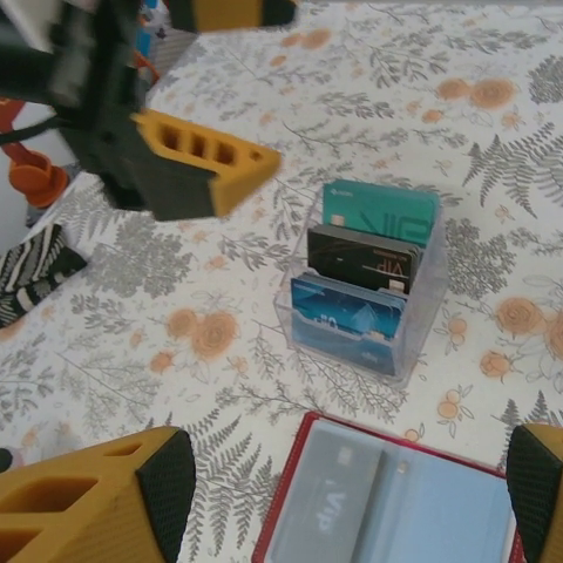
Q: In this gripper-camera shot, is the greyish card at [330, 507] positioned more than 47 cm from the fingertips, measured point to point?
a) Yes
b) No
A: b) No
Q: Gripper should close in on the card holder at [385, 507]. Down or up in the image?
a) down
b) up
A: a) down
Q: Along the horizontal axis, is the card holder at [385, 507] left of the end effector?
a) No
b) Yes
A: a) No
